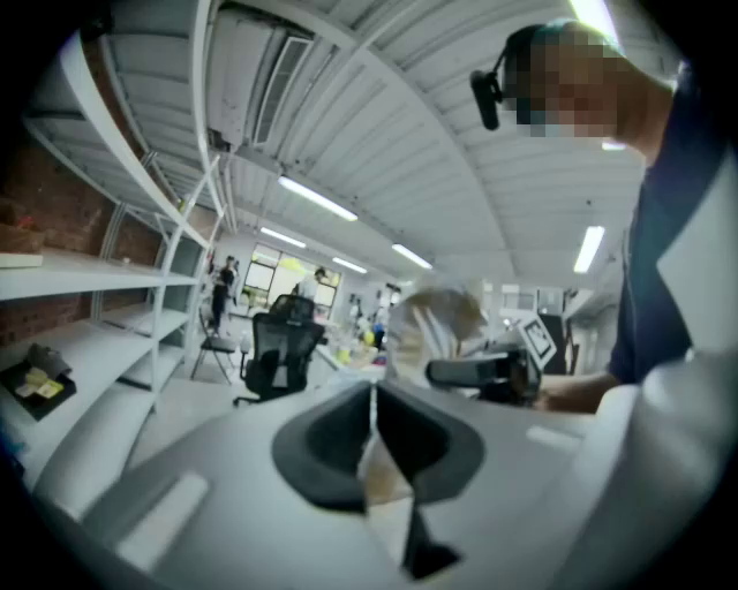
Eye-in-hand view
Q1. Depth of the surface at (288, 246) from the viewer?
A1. Somewhere near 426 cm.

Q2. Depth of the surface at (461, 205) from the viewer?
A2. Somewhere near 209 cm.

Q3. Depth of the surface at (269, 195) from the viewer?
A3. Somewhere near 284 cm.

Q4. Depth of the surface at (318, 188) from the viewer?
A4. Somewhere near 231 cm.

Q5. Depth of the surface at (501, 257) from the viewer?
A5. Somewhere near 296 cm.

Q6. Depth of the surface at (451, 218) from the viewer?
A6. Somewhere near 243 cm.

